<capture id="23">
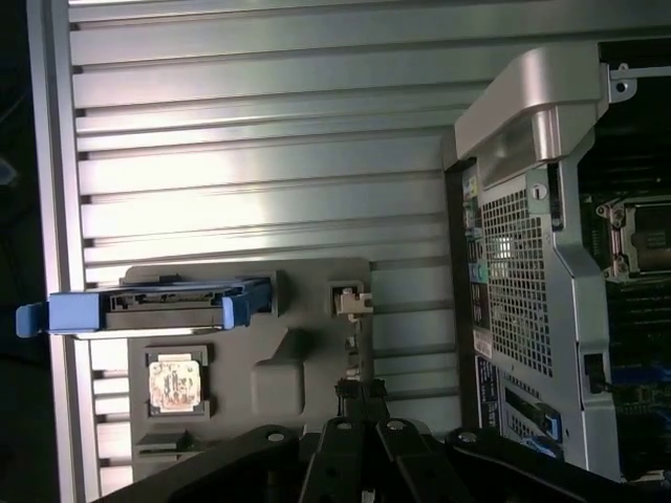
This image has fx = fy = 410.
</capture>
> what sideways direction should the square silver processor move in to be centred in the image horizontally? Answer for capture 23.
right
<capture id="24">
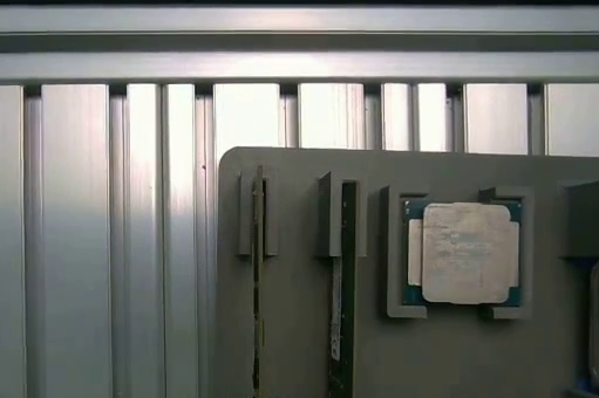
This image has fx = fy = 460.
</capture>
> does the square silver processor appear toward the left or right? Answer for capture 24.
right
